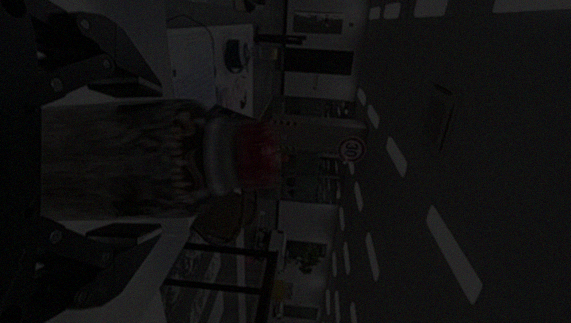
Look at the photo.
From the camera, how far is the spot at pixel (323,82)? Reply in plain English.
1031cm.
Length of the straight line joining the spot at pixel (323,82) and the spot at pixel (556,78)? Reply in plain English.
My estimate is 867cm.
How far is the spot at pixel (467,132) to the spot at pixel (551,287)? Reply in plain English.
approx 158cm
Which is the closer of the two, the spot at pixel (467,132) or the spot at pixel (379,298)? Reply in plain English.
The spot at pixel (467,132) is in front.
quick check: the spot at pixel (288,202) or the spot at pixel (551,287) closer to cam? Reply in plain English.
That would be the spot at pixel (551,287).
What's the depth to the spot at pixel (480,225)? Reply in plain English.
That's 267cm.
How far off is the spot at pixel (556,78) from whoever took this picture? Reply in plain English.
The spot at pixel (556,78) sits about 194cm away.
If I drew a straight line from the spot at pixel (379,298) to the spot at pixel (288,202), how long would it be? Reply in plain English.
Best guess: 625cm.
